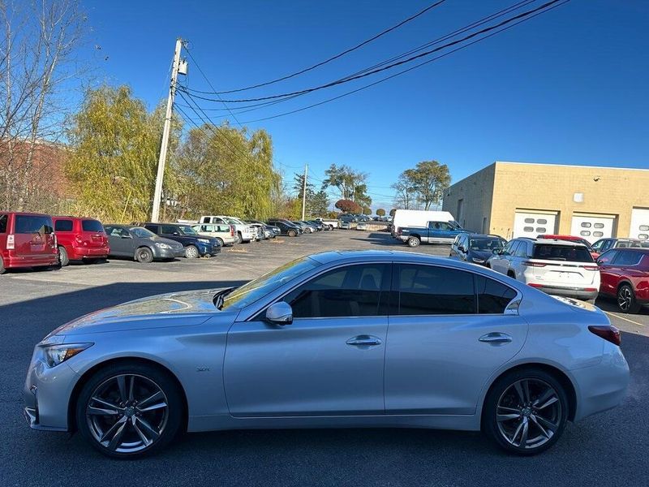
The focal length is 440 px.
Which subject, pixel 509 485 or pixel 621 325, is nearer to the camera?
pixel 509 485

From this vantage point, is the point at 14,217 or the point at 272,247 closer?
the point at 14,217

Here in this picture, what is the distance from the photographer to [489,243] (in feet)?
56.8

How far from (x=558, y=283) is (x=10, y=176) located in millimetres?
21767

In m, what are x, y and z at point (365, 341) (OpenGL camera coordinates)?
(0.31, -0.73, -3.31)

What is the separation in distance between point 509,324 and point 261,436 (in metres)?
2.20

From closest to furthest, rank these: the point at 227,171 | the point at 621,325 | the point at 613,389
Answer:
the point at 613,389 → the point at 621,325 → the point at 227,171

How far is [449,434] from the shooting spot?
384cm

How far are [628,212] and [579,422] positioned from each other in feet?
115

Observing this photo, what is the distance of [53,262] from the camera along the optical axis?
13500 mm

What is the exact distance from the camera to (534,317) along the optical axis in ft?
11.7

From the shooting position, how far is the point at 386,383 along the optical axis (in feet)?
10.9

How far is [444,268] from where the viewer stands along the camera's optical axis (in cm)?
369

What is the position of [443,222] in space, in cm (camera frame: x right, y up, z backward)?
(963, 168, -3588)

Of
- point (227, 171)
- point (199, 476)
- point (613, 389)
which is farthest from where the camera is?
point (227, 171)

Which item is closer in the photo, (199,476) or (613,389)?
(199,476)

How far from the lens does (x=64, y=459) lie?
126 inches

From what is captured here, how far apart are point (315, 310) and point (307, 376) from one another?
49cm

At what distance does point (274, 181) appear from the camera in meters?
46.2

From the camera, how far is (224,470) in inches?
123

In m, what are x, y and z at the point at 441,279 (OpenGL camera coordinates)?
(0.97, -0.30, -3.65)

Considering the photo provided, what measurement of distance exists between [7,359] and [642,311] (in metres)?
12.8

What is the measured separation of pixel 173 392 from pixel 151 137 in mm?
27176
